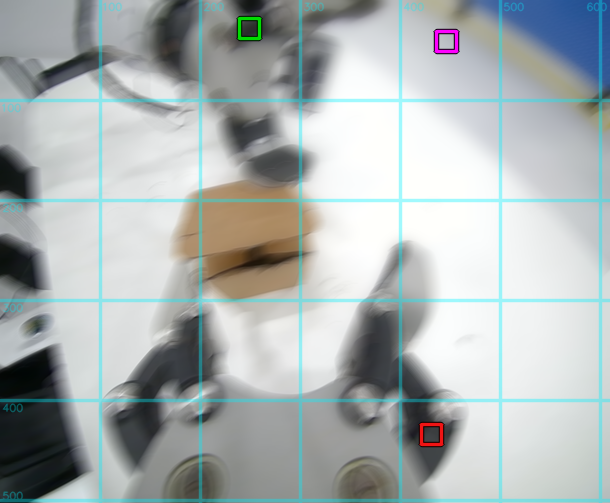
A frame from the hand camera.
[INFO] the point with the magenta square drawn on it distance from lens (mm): 1697
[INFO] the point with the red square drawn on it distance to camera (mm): 62
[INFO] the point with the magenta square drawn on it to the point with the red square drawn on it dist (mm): 2717
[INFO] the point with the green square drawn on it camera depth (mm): 125
